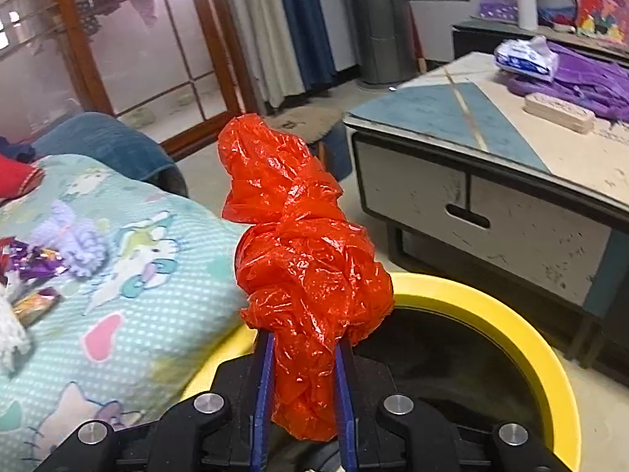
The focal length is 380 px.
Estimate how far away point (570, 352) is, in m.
0.651
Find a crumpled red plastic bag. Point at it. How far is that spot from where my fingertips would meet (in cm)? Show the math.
Where the fingertips would meet: pixel (305, 342), depth ≈ 12.9 cm
Crumpled red plastic bag: pixel (300, 264), depth ≈ 11.8 cm
Forward = object depth − fingertip depth = 11.8 − 12.9 = -1.1 cm
Right of the fingertips ≈ -0.2 cm
Down from the fingertips ≈ -2.8 cm
Straight-line distance = √(forward² + right² + down²) = √((-1.1)² + (-0.2)² + (-2.8)²) = 3.0 cm
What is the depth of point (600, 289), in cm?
52.0
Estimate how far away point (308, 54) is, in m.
2.021
